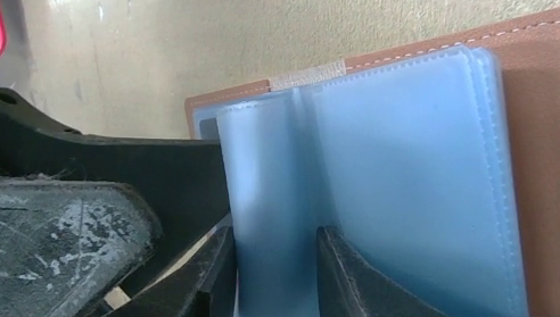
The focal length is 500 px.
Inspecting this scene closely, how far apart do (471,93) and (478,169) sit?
15mm

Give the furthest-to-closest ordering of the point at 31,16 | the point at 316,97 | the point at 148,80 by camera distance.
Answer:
the point at 31,16 > the point at 148,80 > the point at 316,97

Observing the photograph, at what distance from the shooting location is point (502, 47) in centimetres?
9.9

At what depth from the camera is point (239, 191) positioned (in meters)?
0.131

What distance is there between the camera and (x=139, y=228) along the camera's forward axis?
8.5 cm

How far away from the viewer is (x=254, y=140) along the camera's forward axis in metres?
0.127

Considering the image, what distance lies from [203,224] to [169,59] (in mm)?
89

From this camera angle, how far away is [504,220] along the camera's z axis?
0.307 feet

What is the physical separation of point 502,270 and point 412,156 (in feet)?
0.096

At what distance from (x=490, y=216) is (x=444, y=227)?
1.1cm

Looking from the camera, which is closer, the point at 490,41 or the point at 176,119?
the point at 490,41

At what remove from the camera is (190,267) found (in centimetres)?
10.6

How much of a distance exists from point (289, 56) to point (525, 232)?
0.086 metres

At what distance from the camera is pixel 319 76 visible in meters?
0.145

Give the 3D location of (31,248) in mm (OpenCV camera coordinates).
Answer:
(-45, 16, 88)

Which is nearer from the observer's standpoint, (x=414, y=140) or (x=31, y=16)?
(x=414, y=140)

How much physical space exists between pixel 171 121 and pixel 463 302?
0.539 ft

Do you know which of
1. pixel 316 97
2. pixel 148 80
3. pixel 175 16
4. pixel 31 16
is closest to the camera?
pixel 316 97

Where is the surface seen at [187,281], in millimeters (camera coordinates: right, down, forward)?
(-19, 25, 99)

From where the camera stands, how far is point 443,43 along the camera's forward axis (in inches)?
4.34

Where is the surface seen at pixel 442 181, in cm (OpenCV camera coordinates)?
(3.3, 0.5, 10.2)

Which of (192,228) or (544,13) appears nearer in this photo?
(544,13)

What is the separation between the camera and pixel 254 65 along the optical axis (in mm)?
170
